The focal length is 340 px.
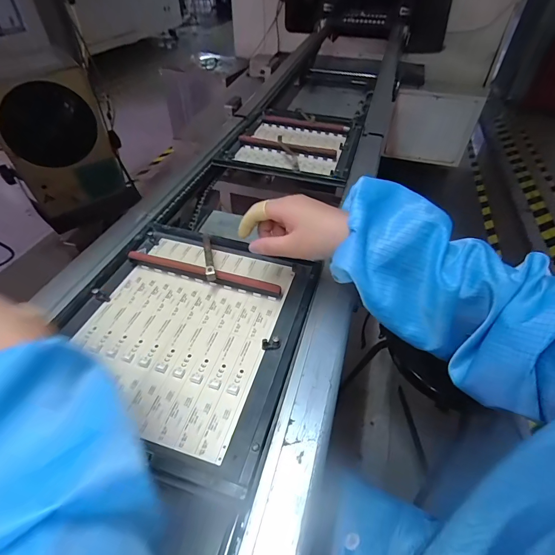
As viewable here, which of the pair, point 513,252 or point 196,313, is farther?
point 513,252

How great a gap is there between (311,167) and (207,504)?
22.92 inches

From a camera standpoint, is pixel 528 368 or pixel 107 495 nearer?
pixel 107 495

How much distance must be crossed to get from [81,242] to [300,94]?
96.1cm

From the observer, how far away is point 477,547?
10.54 inches

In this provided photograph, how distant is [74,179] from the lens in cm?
55.1

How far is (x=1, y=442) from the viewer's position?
16.5 centimetres

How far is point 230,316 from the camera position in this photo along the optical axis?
404mm

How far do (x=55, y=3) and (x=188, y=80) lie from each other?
1.24m

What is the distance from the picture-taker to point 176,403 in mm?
326

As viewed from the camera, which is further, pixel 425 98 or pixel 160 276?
pixel 425 98

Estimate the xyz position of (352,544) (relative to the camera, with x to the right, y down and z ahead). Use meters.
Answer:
(0.087, 0.312, 0.392)

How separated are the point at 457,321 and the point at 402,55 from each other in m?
1.54

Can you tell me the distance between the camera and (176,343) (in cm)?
37.5

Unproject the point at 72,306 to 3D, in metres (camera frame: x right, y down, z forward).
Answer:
(-0.245, 0.035, 0.399)

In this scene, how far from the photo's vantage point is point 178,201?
1.938ft

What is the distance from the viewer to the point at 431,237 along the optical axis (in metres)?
0.33

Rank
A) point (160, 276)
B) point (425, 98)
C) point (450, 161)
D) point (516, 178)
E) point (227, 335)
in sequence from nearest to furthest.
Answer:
point (227, 335) → point (160, 276) → point (425, 98) → point (450, 161) → point (516, 178)

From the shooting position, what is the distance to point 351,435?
1.06 metres

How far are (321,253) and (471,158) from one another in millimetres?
2183

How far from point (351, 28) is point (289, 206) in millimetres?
1432

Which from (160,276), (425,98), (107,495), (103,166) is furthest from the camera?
(425,98)

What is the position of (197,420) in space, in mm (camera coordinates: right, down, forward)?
(-75, 134, 315)
